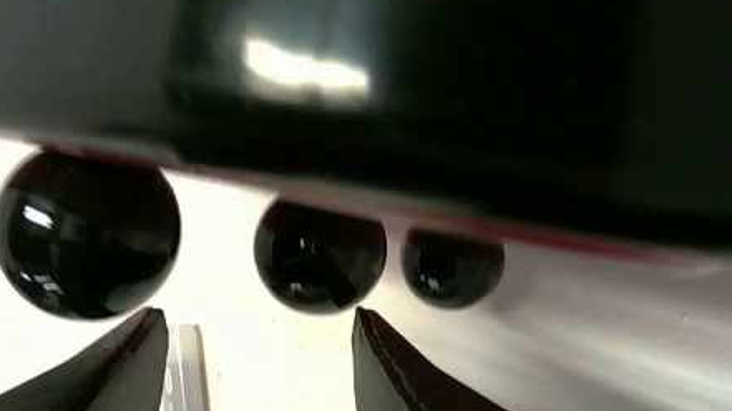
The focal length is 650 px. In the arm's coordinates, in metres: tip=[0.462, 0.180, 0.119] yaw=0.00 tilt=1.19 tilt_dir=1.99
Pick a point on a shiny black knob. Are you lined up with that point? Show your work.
Shiny black knob: at (88, 227)
Spot straight below the gripper: (481, 329)
Offset right in the image: about 0.020 m, after correcting for the viewing angle (in raw pixels, the point is left of the landing spot)
Offset up in the image: about 0.014 m
Image right, in the arm's axes = (cos(yaw), sin(yaw)) = (cos(0.00), sin(0.00)) = (1.000, 0.000)
Image up, in the arm's axes = (-sin(yaw), cos(yaw)) = (0.000, 1.000)
Move = offset right * image right + offset up * image up = 0.020 * (1.000, 0.000) + 0.014 * (0.000, 1.000) = (0.020, 0.014) m
Target = tip + move = (0.462, 0.180) + (0.020, 0.014) = (0.482, 0.194) m
Distance to move = sqrt(0.020^2 + 0.014^2) = 0.024 m
Lined up (within 0.02 m)? 0.024 >= 0.02, so no
